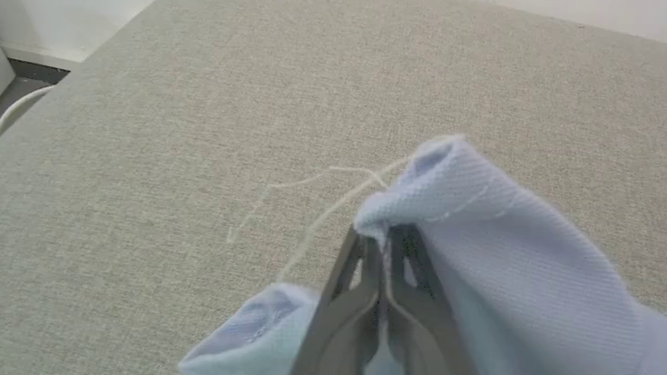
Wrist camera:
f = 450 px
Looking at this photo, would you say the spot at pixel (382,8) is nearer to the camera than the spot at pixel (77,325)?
No.
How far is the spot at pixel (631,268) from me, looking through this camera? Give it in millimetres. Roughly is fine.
Roughly 198 mm.
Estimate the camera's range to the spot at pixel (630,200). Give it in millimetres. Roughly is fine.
Roughly 223 mm.
